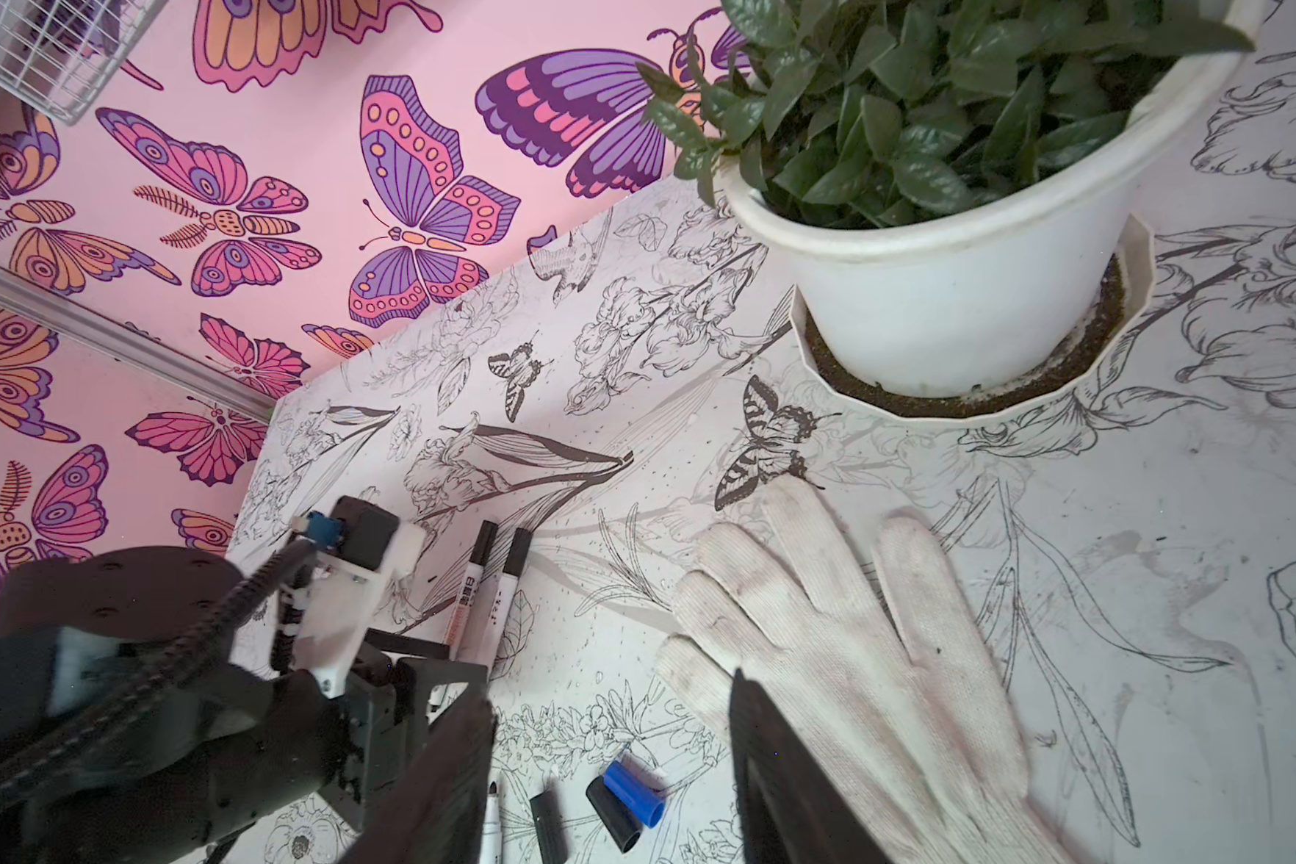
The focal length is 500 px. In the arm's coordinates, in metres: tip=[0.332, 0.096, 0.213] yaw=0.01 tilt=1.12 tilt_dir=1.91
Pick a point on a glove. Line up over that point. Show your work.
Glove: pixel (853, 664)
Spot straight below the gripper: (841, 744)
Gap right in the image ≈ 0.013 m
Gap up in the image ≈ 0.031 m
Image right, in the arm's axes = (cos(yaw), sin(yaw)) = (cos(0.01), sin(0.01)) = (1.000, 0.010)
Image up, in the arm's axes = (-sin(yaw), cos(yaw)) = (-0.010, 1.000)
Move = gap right · image right + gap up · image up = 0.013 · (1.000, 0.010) + 0.031 · (-0.010, 1.000) = (0.013, 0.031) m
New position = tip + move = (0.332, 0.096) + (0.013, 0.031) = (0.345, 0.127) m
Distance to move = √(0.013² + 0.031²) = 0.034 m
Lined up already (within 0.02 m)? 0.034 ≥ 0.02, so no
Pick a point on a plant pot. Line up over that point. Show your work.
Plant pot: pixel (960, 304)
Spot straight below the gripper: (841, 744)
Gap right in the image ≈ 0.095 m
Gap up in the image ≈ 0.140 m
Image right, in the arm's axes = (cos(yaw), sin(yaw)) = (cos(0.01), sin(0.01)) = (1.000, 0.010)
Image up, in the arm's axes = (-sin(yaw), cos(yaw)) = (-0.010, 1.000)
Move = gap right · image right + gap up · image up = 0.095 · (1.000, 0.010) + 0.140 · (-0.010, 1.000) = (0.094, 0.141) m
New position = tip + move = (0.332, 0.096) + (0.094, 0.141) = (0.426, 0.237) m
Distance to move = √(0.094² + 0.141²) = 0.169 m
Lined up already (within 0.02 m)? 0.169 ≥ 0.02, so no
